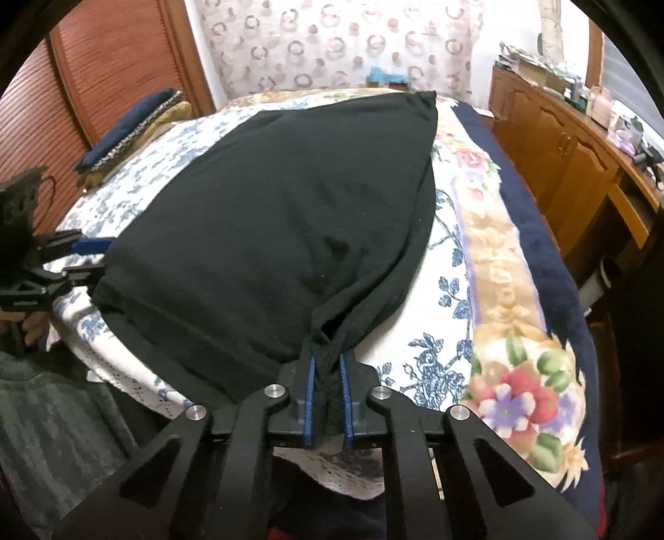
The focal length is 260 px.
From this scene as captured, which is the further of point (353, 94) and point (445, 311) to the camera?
point (353, 94)

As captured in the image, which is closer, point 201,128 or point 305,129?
point 305,129

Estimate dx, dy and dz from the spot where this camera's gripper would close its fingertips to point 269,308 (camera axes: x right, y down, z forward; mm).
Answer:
(-32, -19, 7)

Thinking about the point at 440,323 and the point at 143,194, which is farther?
the point at 143,194

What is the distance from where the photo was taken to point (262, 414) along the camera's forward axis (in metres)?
0.065

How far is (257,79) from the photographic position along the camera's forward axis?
1693 millimetres

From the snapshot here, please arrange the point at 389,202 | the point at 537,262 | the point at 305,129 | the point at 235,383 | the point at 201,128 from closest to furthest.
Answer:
1. the point at 235,383
2. the point at 389,202
3. the point at 305,129
4. the point at 201,128
5. the point at 537,262

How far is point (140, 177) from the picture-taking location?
30.7cm

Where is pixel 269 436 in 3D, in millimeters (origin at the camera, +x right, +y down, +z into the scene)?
(-16, 46, 62)

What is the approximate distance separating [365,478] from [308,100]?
20.21 inches

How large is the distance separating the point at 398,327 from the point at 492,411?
33.3 cm

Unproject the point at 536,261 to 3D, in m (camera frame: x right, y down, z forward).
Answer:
(0.479, -0.033, 0.434)

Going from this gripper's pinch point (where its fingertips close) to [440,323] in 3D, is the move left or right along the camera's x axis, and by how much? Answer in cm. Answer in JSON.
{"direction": "right", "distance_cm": 6.1}

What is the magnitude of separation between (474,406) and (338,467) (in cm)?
31.4

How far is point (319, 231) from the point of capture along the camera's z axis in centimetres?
15.5

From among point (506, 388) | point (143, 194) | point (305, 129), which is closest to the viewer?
point (305, 129)

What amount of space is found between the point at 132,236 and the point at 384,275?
0.206m

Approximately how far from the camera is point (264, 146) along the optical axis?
8.41 inches

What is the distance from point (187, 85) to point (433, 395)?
1.666 metres

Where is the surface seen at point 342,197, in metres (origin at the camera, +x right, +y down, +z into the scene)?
(0.012, -0.053, 0.169)

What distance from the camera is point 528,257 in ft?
1.448

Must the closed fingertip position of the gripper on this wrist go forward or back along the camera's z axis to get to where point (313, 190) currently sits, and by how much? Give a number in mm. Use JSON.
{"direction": "forward", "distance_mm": 45}

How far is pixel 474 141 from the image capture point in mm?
758

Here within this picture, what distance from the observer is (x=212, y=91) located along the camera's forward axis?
177.8 cm

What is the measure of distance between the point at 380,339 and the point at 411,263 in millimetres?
48

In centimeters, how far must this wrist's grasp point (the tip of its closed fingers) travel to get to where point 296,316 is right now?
2.2

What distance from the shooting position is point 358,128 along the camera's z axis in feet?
0.708
